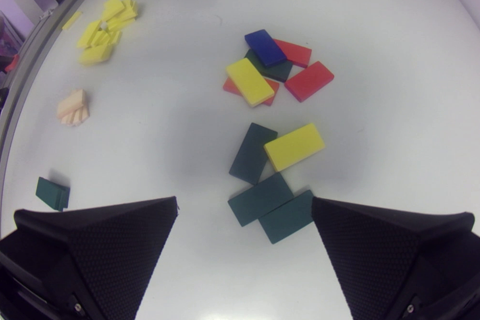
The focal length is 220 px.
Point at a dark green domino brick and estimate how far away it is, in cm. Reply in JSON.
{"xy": [265, 197], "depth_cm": 14.8}
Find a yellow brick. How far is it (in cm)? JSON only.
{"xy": [299, 144], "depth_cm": 15.5}
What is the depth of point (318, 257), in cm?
13.9
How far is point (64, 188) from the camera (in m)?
0.156
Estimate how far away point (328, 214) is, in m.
0.090
